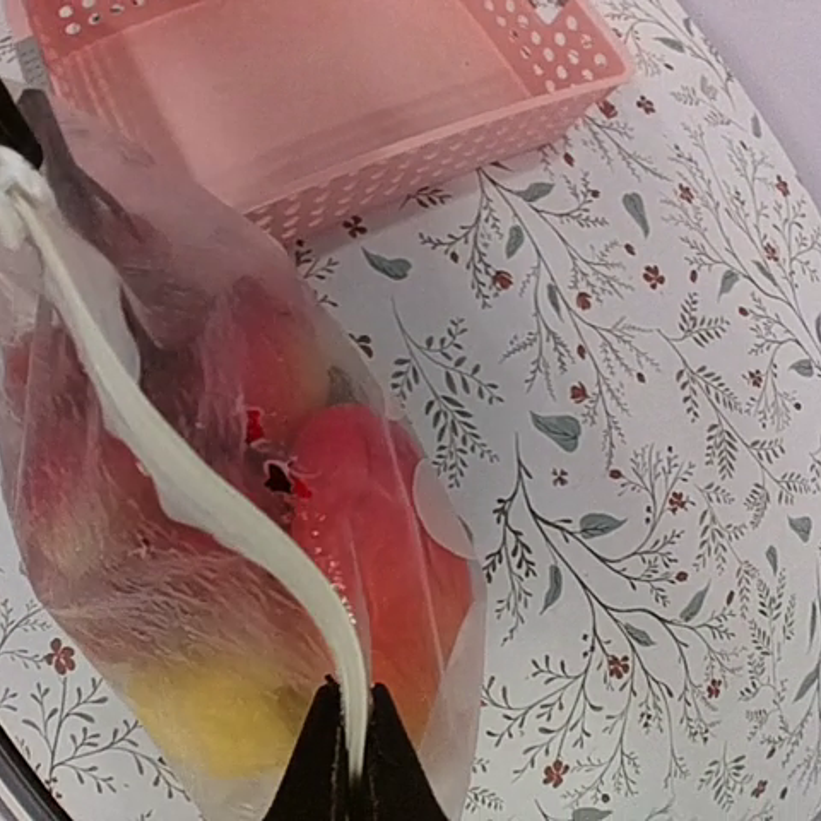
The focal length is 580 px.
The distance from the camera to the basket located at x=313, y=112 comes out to 12.2 inches.
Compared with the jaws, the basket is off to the left.
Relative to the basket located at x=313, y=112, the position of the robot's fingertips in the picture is lower.
